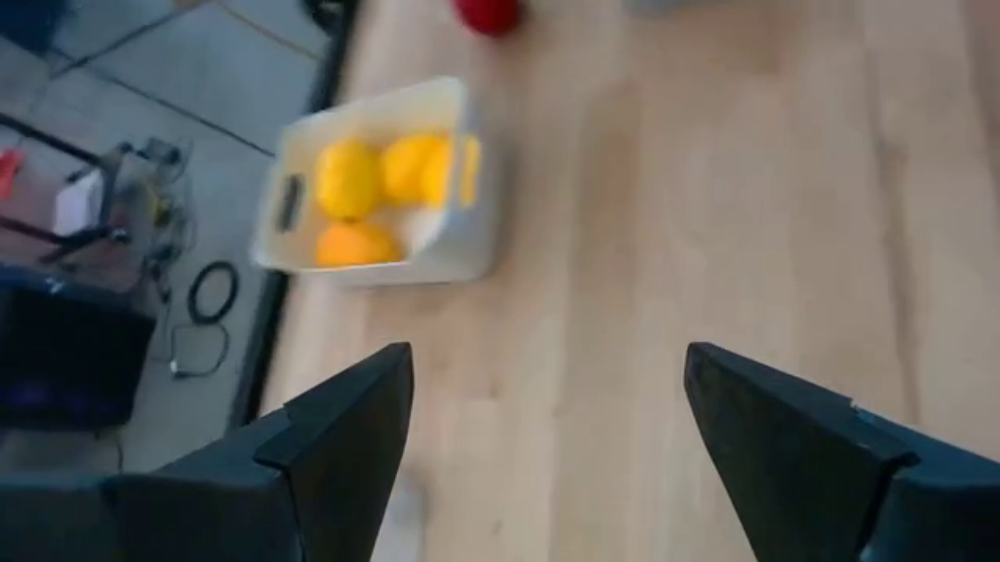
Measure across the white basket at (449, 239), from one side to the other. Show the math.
Actual span ~ 15.1 cm
Edges: (371, 98), (378, 284)
Span in pixels = sqrt((378 - 371)**2 + (284 - 98)**2) = 186 px
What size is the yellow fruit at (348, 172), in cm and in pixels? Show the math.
Actual span ~ 6.3 cm
Edges: (348, 141), (348, 219)
Span in pixels = 219 - 141 = 78 px
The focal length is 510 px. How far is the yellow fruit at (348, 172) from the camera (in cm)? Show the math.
Depth = focal length * actual span / span in pixels = 510 * 6.3 / 78 = 41.2 cm
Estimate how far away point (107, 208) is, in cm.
247.7
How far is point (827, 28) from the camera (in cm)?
33.1
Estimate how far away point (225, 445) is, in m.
0.064
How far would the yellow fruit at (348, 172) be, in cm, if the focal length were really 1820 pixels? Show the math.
Depth = focal length * actual span / span in pixels = 1820 * 6.3 / 78 = 147.0 cm
